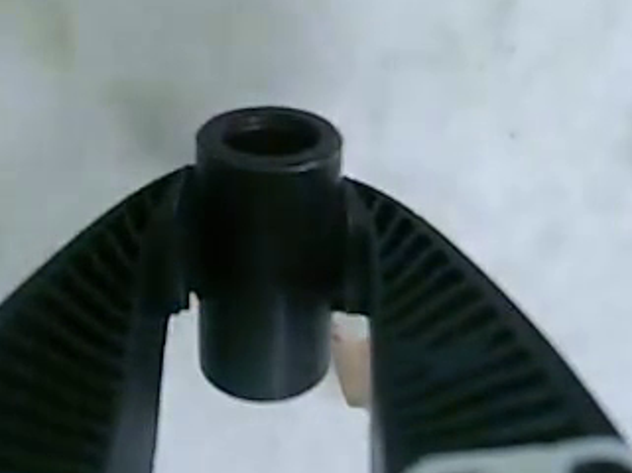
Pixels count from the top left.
Prompt: How much does the short black cylindrical sleeve at (266,267) measure along its longest side (cm)?
Response: ~4.2 centimetres

Prompt: Width across the short black cylindrical sleeve at (266,267), please. Report lengths in cm.
Response: ~2.0 centimetres

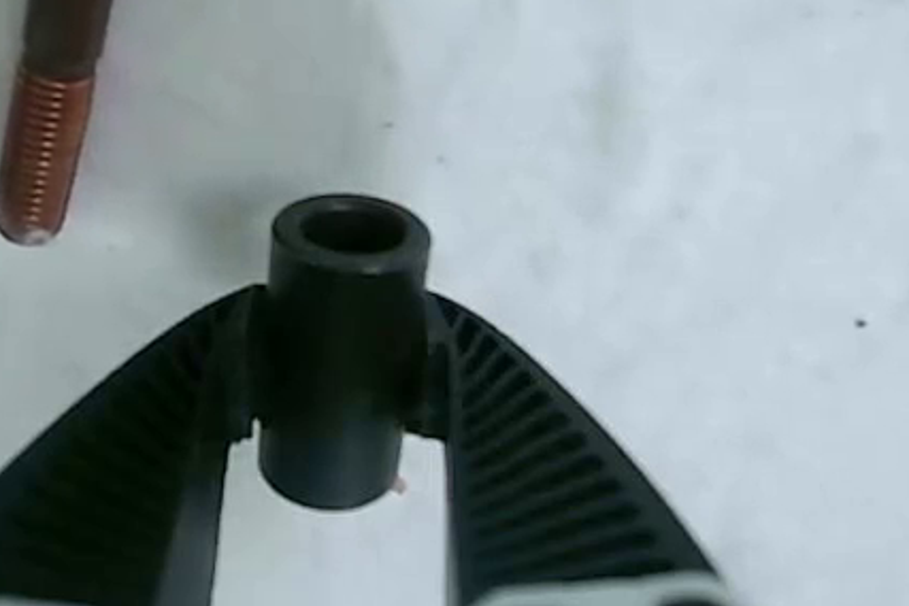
Prompt: How much does the black sleeve at (345,277) measure along its longest side (cm)?
Response: ~4.2 centimetres

Prompt: Width across the black sleeve at (345,277), please. Report lengths in cm.
Response: ~2.0 centimetres

